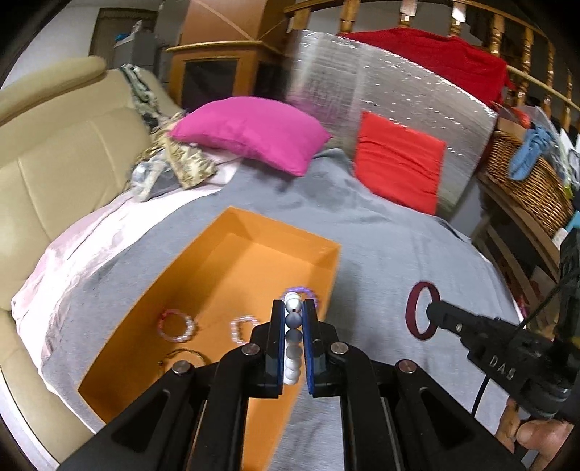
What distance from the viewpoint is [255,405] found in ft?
0.67

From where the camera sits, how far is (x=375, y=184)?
0.77 meters

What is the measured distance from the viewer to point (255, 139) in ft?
1.50

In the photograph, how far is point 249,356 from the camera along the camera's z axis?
71mm

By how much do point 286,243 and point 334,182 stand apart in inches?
12.09

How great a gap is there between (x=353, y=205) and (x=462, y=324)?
1.648ft

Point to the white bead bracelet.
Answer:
(293,348)

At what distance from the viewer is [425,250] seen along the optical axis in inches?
20.03

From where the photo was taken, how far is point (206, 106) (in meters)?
0.48

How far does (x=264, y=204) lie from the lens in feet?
1.68

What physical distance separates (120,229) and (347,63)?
101.8cm

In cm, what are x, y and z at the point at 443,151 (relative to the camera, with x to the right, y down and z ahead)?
(71.2, -45.0, 77.5)

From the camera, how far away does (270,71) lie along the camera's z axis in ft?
2.46

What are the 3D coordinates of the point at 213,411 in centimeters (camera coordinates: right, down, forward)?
(-1.9, 4.1, 4.3)

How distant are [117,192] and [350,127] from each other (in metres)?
0.94

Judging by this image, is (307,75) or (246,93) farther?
(307,75)

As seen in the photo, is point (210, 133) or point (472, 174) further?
point (472, 174)

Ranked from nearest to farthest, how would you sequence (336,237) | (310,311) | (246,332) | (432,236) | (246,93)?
(310,311), (246,332), (336,237), (432,236), (246,93)

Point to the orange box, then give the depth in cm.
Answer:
[232,275], 33.6 cm
